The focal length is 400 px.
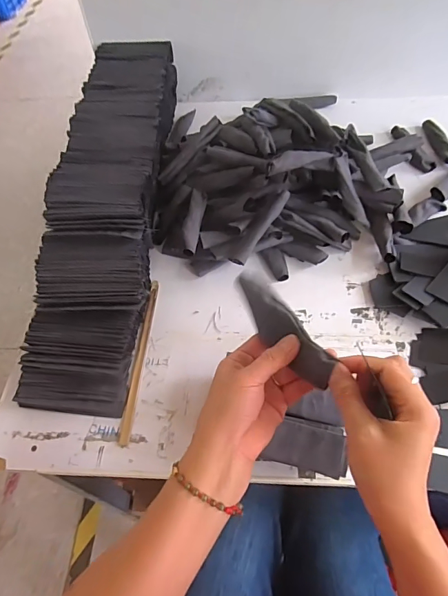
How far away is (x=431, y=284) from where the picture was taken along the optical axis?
637 mm

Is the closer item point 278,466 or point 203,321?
point 278,466

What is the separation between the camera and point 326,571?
518 mm

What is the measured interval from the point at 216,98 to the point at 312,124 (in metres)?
0.394

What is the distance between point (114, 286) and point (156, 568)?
0.373 m

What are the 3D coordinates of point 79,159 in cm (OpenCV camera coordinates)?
(-24.5, -23.6, 68.4)

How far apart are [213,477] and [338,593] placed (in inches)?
12.29

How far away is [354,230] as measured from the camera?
0.730m

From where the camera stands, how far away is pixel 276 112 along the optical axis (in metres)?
0.724

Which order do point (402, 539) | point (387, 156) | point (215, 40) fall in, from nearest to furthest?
point (402, 539) → point (387, 156) → point (215, 40)

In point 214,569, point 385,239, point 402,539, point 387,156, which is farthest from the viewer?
point 387,156

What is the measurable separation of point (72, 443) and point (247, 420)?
1.032 feet

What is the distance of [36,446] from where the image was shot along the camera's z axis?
1.803ft

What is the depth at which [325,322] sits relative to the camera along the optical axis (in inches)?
24.94

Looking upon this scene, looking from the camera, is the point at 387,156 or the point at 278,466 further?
the point at 387,156

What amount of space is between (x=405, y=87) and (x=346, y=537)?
3.210ft

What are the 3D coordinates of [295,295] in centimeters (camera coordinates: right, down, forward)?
(11.7, -0.4, 66.3)

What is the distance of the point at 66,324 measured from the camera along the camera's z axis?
58.9 centimetres

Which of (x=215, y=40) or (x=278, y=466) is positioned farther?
(x=215, y=40)

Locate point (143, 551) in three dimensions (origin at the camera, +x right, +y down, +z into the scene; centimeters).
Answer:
(-6.4, 20.0, 31.8)

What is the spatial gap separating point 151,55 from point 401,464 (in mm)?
884

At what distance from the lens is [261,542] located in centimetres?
55.8

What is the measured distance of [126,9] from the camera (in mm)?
861
